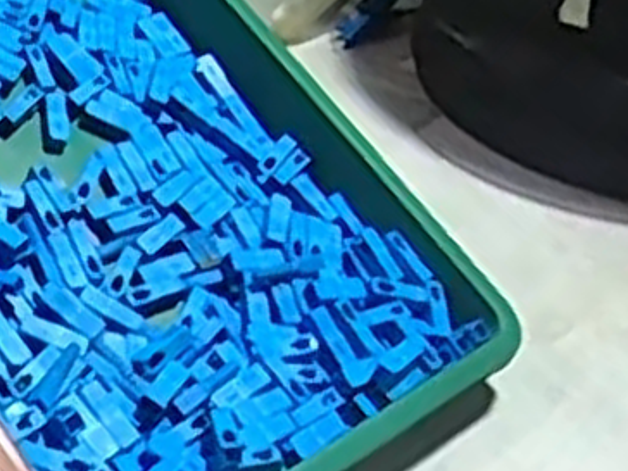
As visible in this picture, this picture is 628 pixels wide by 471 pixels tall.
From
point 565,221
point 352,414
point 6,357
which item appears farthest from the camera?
point 565,221

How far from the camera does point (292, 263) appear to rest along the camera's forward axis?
0.491 m

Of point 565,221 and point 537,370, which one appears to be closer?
point 537,370

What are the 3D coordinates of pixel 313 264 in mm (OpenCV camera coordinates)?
(-1, 12, 493)

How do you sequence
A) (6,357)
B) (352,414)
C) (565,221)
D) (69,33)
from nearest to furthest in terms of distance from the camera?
1. (6,357)
2. (352,414)
3. (69,33)
4. (565,221)

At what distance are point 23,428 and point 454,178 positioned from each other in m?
0.329

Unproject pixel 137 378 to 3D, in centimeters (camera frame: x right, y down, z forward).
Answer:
(-6.2, 5.0, 42.8)

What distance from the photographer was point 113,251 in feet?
1.540

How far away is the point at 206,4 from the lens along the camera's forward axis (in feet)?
1.778

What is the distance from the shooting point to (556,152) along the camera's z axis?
0.665 m

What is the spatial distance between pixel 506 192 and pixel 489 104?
2.19 inches

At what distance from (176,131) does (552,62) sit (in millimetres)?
213

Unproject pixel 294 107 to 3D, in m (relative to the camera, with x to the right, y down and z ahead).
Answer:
(-0.009, -0.056, 0.534)

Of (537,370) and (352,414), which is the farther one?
(537,370)

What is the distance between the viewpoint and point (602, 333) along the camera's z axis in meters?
0.559

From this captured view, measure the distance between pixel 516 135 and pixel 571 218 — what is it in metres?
0.058

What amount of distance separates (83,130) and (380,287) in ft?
0.453

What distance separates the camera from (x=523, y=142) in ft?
2.204

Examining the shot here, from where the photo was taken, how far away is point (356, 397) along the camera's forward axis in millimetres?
462

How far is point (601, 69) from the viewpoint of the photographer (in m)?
0.617

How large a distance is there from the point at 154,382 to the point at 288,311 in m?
0.069

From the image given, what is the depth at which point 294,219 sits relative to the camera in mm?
508

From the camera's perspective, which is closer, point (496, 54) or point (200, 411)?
point (200, 411)
